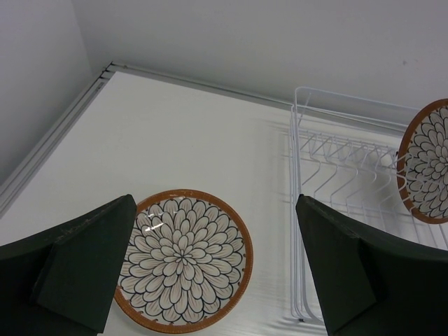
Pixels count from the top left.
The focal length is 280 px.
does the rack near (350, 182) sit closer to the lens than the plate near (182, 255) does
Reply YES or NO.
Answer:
NO
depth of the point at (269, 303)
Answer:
around 39.2 centimetres
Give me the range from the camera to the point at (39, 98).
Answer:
around 59.4 centimetres
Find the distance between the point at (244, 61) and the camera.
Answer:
around 66.0 centimetres
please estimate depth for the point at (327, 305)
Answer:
around 10.7 centimetres
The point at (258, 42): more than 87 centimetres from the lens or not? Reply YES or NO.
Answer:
NO
